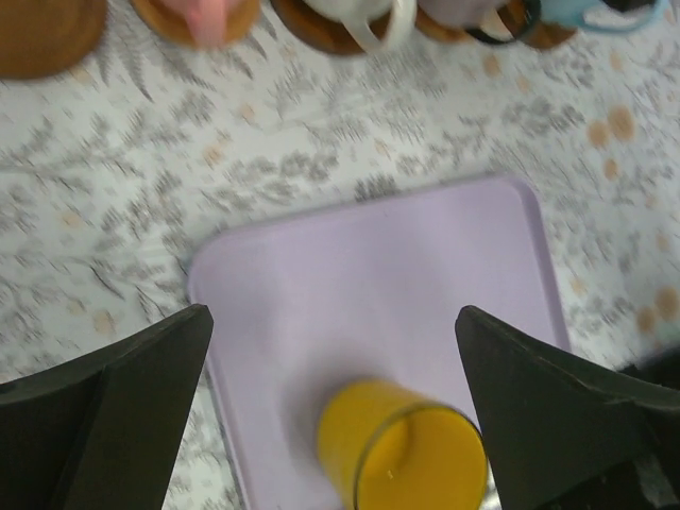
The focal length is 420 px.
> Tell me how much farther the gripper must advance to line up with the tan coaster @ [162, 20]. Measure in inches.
8.5 in more.
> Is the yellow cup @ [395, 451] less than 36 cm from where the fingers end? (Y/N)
Y
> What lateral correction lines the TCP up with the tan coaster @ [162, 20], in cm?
I'd say 11.6 cm to the left.
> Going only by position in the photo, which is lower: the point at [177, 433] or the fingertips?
The point at [177, 433] is lower in the photo.
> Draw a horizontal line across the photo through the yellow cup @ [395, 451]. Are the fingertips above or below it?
The fingertips appear above the yellow cup @ [395, 451] in the photo.
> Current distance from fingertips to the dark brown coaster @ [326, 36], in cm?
Looks like 24.6 cm.
